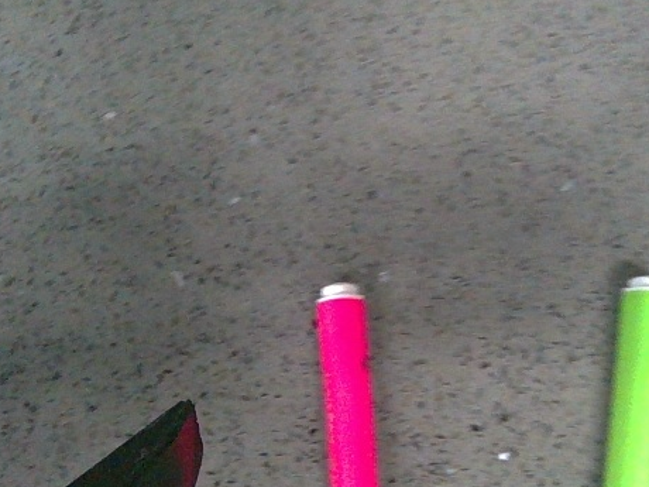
Operator check: the green marker left or right of TCP? -> right
Is the green marker still farther away than 3 centimeters along the line the tool tip is pointing? -> yes
